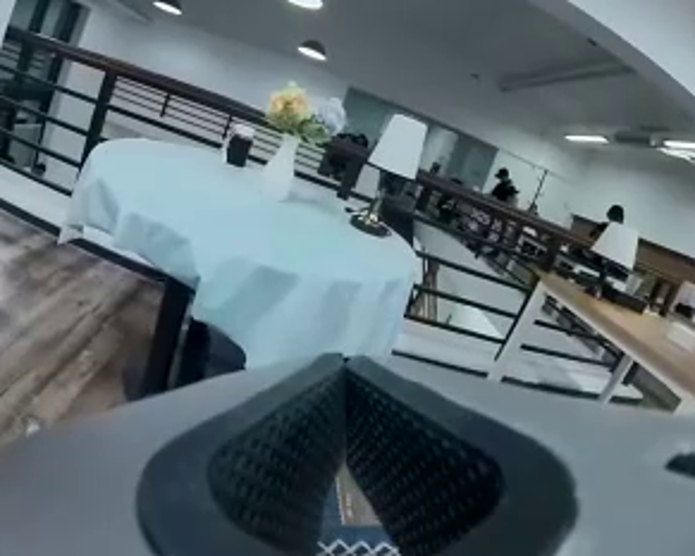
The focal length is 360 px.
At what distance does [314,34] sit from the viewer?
4.960 metres

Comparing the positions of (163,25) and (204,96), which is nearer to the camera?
(204,96)

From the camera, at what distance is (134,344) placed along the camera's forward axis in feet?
4.293

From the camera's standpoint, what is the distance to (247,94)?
530.4 cm

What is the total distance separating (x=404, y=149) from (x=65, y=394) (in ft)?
4.268

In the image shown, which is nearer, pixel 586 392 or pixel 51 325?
pixel 51 325

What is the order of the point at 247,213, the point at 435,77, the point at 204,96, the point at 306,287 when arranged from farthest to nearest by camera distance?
the point at 435,77 → the point at 204,96 → the point at 247,213 → the point at 306,287

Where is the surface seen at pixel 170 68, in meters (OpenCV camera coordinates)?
(-2.998, -3.365, 4.926)

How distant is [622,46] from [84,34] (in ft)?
24.196

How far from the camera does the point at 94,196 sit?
2.103ft

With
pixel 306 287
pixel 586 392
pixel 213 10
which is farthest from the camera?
pixel 213 10

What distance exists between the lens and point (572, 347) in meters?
2.641

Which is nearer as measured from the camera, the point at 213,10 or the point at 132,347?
the point at 132,347

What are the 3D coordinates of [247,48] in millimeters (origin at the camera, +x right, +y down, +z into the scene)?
(-1678, -3679, 4959)

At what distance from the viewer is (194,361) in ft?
4.397

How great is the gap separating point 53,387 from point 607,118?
8039 mm

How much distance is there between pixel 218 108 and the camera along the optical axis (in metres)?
1.516

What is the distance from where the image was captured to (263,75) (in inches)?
204.47

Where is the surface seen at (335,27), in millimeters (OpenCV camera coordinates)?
(-195, -4055, 4929)

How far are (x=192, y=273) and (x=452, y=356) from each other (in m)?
1.792

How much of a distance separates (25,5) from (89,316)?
17.892 ft

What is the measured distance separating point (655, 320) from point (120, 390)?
7.487ft

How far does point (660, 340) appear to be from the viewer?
1204 millimetres
